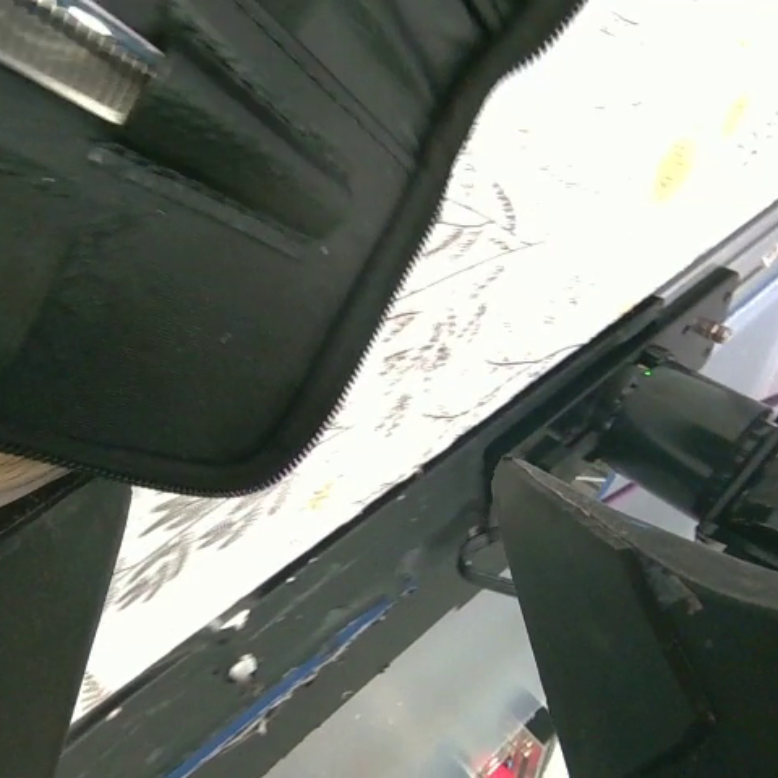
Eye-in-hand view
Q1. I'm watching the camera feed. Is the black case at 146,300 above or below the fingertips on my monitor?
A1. above

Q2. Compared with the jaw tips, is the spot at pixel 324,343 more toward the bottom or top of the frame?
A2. top

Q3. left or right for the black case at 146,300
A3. left

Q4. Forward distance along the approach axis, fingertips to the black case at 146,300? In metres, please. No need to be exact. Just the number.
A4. 0.01

